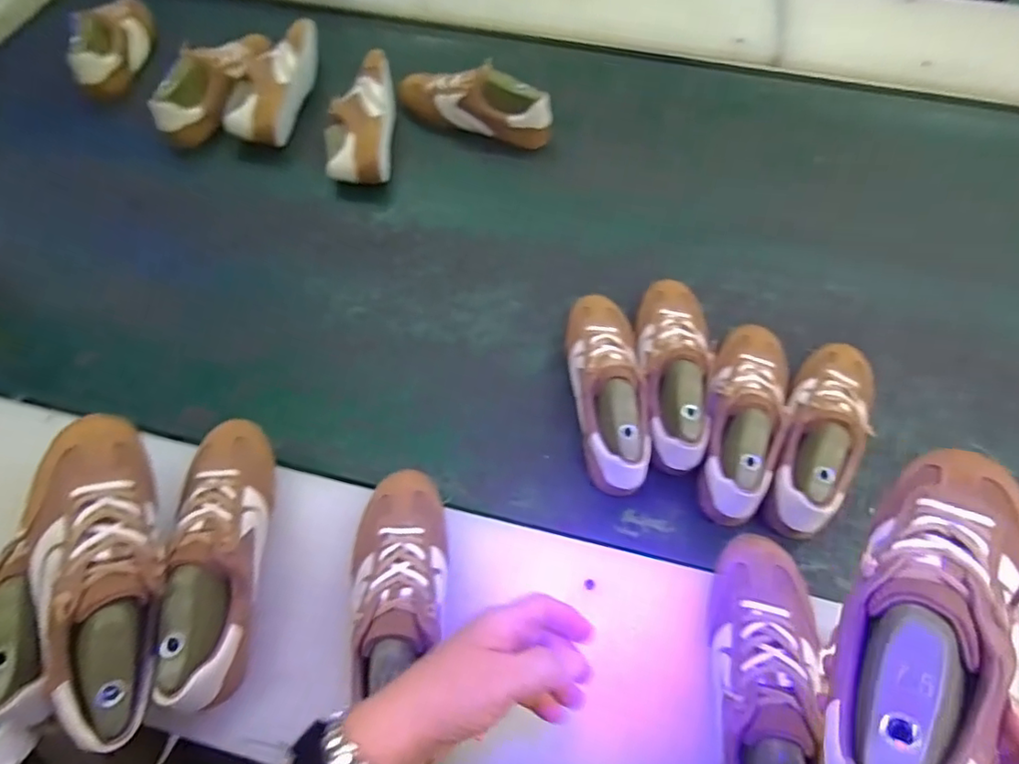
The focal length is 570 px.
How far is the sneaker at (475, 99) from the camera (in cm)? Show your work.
Edges: (399, 82), (553, 121)
Physical size across the line of sight: about 24.3 cm
Apparent size = sqrt((553 - 399)^2 + (121 - 82)^2) = 159 px
Depth = focal length * physical size / apparent size = 570 * 24.3 / 159 = 87.1 cm
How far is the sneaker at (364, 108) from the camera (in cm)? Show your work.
Edges: (374, 48), (362, 184)
Physical size across the line of sight: about 20.7 cm
Apparent size = sqrt((374 - 362)^2 + (184 - 48)^2) = 137 px
Depth = focal length * physical size / apparent size = 570 * 20.7 / 137 = 86.1 cm
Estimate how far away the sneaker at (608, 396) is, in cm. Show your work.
Edges: (590, 294), (628, 494)
Physical size across the line of sight: about 23.2 cm
Apparent size = sqrt((628 - 590)^2 + (494 - 294)^2) = 204 px
Depth = focal length * physical size / apparent size = 570 * 23.2 / 204 = 64.8 cm
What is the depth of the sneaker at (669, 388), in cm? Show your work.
Edges: (662, 279), (691, 470)
Physical size across the line of sight: about 22.4 cm
Apparent size = sqrt((691 - 662)^2 + (470 - 279)^2) = 193 px
Depth = focal length * physical size / apparent size = 570 * 22.4 / 193 = 66.2 cm
